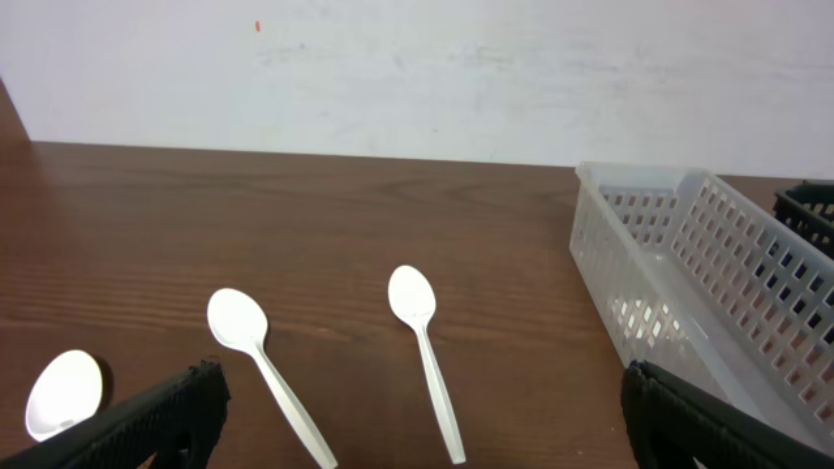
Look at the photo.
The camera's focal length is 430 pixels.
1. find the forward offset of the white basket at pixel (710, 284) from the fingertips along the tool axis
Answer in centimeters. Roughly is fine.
24 cm
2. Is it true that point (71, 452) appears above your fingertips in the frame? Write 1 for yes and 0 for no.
0
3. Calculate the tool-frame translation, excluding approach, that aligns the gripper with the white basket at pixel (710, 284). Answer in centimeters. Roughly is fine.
25 cm to the right and 13 cm down
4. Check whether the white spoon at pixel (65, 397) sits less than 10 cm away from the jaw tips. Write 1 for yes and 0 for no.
0
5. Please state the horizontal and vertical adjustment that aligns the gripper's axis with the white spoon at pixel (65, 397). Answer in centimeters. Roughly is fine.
21 cm to the left and 13 cm down
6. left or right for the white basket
right
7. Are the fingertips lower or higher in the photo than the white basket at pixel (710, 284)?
lower
